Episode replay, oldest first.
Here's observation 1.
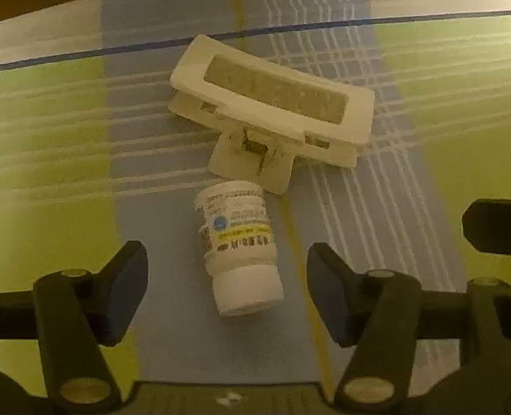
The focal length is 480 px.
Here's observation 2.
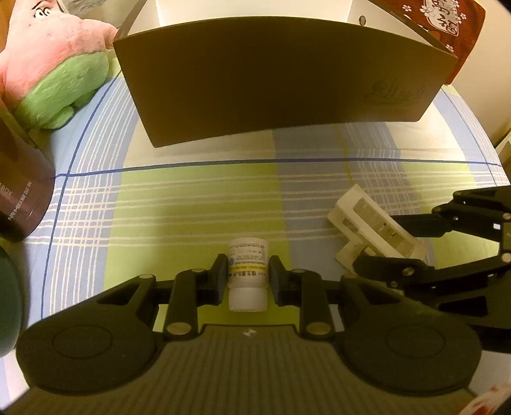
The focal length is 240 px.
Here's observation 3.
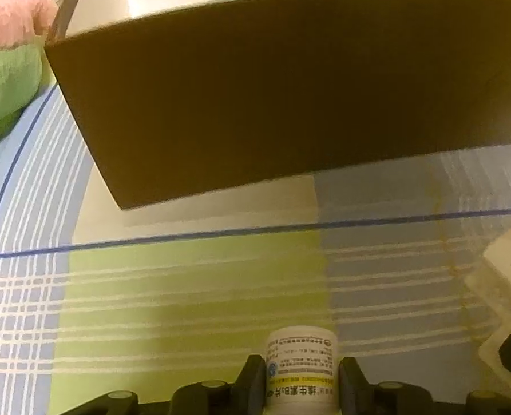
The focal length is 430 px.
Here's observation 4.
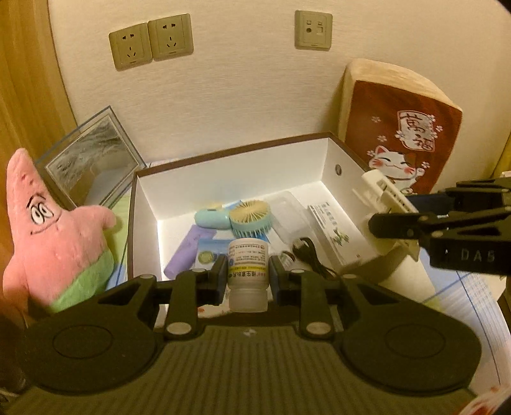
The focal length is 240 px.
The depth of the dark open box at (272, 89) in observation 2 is 7.2 inches.
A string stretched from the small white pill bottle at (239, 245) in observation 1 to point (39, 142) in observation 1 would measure 4.1 inches.
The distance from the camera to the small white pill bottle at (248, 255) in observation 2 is 5.7 inches.
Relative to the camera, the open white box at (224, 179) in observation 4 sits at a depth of 15.6 inches.
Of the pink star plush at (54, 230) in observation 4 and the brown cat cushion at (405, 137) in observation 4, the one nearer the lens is the pink star plush.
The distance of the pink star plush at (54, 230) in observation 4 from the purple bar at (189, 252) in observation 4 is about 7.8 inches.
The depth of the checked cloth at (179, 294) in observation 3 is 8.5 inches.
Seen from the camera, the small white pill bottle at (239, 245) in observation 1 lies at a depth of 6.9 inches.
